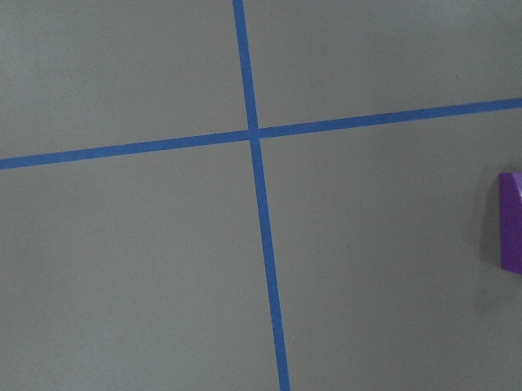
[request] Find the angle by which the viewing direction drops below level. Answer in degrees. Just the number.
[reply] 89
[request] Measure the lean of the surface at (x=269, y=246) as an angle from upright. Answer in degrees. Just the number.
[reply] 90
